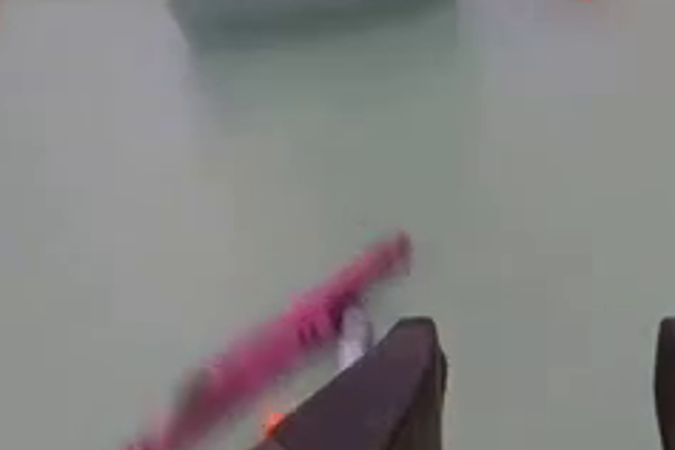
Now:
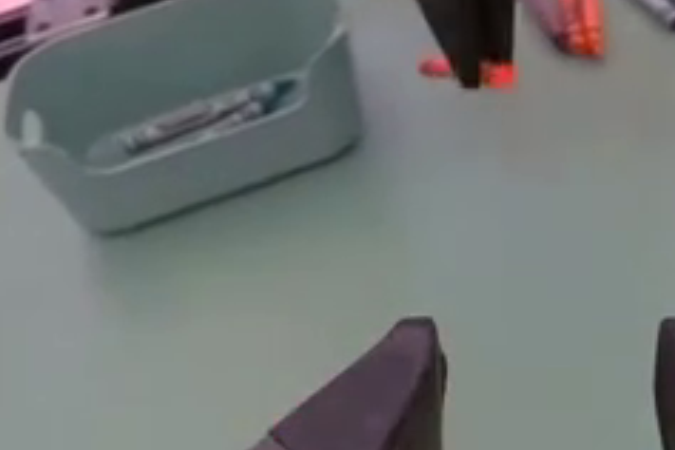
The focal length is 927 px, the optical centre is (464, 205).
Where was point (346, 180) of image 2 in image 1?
[434, 25]
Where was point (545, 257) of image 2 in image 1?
[610, 123]
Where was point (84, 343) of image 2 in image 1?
[172, 129]
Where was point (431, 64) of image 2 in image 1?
out of view
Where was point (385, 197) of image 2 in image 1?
[469, 46]
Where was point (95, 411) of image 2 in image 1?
[176, 187]
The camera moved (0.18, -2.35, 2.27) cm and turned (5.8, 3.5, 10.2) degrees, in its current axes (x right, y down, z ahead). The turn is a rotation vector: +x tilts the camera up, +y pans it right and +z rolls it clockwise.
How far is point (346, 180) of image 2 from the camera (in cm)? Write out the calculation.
Same point in image 1: (434, 25)
Lens distortion: small
Without the rotation = (434, 25) rotated by (-5.8, -3.5, -10.2) degrees = (355, 133)
Parallax in y = 133 - 180 = -47 px
Pixels from centre = 133 - 205 = -72 px
Depth = (focal length * move down - pixels from centre * move ahead) / parallax = (927 * (-2.35) - (-72) * 2.27) / (-47) = (-2178.45 - (-163.44)) / (-47) = -2015.01 / (-47) = 42.9 cm
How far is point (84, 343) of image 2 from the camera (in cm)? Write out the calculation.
Same point in image 1: (172, 129)
Lens distortion: small
Without the rotation = (172, 129) rotated by (-5.8, -3.5, -10.2) degrees = (108, 281)
Parallax in y = 281 - 343 = -62 px
Pixels from centre = 281 - 205 = 76 px
Depth = (focal length * move down - pixels from centre * move ahead) / parallax = (927 * (-2.35) - 76 * 2.27) / (-62) = (-2178.45 - 172.52) / (-62) = -2350.97 / (-62) = 37.9 cm
